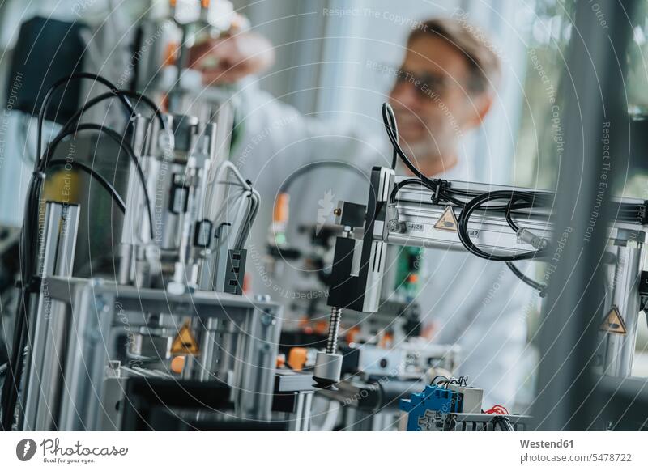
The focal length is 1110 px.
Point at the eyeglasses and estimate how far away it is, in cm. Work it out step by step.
Pixel: (423, 83)
Edge pixels: (396, 75), (446, 89)
Span in pixels = √((446 - 396)² + (89 - 75)²) = 52 px
Real span ≈ 10.3 cm
Distance from the camera = focal length · real span / span in pixels = 1110 · 10.3 / 52 = 219.9 cm
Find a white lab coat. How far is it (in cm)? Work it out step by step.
Pixel: (445, 277)
Edge pixels: (240, 119), (520, 357)
Span in pixels = √((520 - 240)² + (357 - 119)²) = 367 px
Real span ≈ 77.6 cm
Distance from the camera = focal length · real span / span in pixels = 1110 · 77.6 / 367 = 234.7 cm
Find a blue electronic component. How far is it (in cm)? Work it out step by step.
Pixel: (430, 408)
Edge pixels: (407, 417), (461, 396)
Span in pixels = √((461 - 407)² + (417 - 396)²) = 58 px
Real span ≈ 7.6 cm
Distance from the camera = focal length · real span / span in pixels = 1110 · 7.6 / 58 = 145.4 cm
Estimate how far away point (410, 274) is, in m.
2.114
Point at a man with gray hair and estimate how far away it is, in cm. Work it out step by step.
Pixel: (432, 145)
Edge pixels: (261, 38), (517, 391)
Span in pixels = √((517 - 261)² + (391 - 38)²) = 436 px
Real span ≈ 91.6 cm
Distance from the camera = focal length · real span / span in pixels = 1110 · 91.6 / 436 = 233.2 cm
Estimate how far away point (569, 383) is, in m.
1.477
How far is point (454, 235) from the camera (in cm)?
145.9
